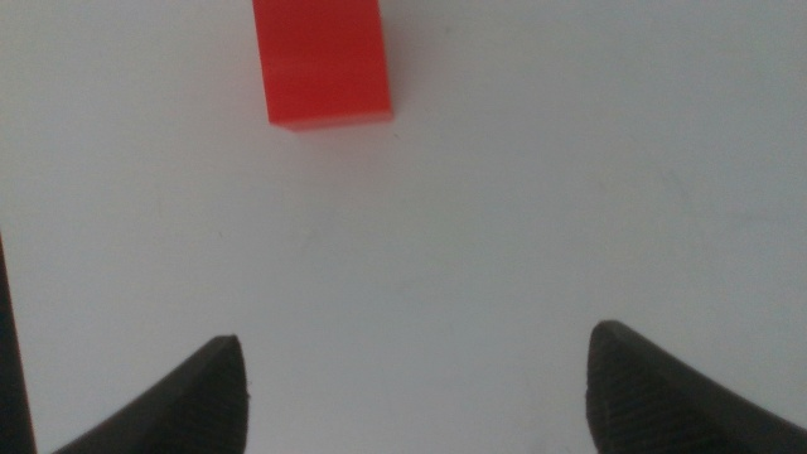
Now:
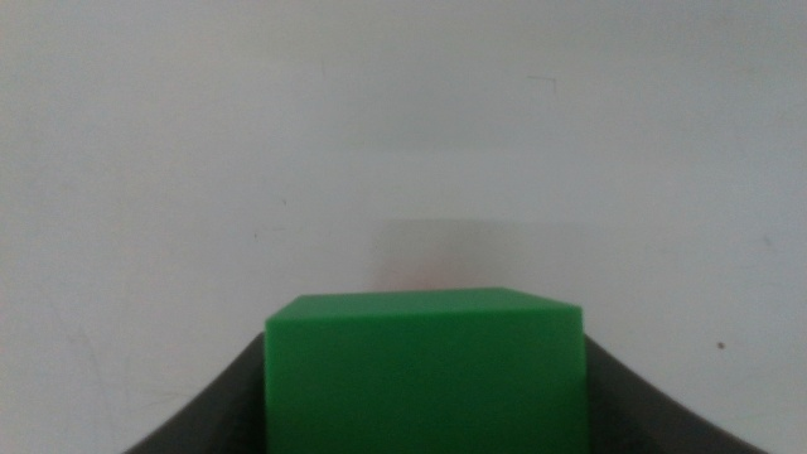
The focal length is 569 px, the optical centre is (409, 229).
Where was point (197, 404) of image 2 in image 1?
on the gripper
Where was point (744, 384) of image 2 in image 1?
out of view
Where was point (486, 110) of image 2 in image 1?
out of view
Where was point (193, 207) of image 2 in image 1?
[768, 35]
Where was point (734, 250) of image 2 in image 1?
out of view
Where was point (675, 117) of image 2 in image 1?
out of view
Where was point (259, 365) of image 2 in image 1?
on the gripper
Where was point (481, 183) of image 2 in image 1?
out of view
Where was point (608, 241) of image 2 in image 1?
out of view
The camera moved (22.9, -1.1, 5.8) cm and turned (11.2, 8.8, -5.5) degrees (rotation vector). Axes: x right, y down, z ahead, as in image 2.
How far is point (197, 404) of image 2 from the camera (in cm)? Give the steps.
Match in image 1: it moves with the camera, so can't triangulate
Depth ~ 8.8 cm
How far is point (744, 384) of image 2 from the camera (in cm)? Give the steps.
Match in image 1: out of view, so can't triangulate
Depth ~ 27.3 cm
